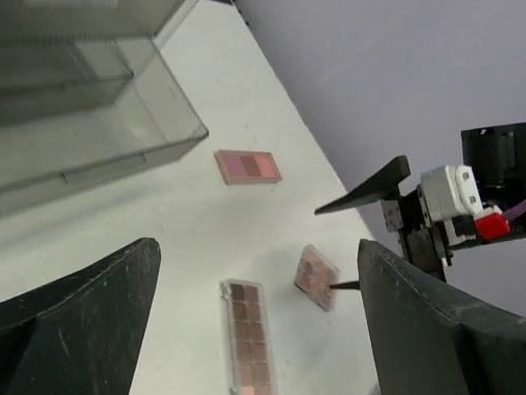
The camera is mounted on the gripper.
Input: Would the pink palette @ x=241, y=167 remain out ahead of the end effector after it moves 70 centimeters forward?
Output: No.
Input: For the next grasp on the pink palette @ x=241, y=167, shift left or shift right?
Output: My answer: left.
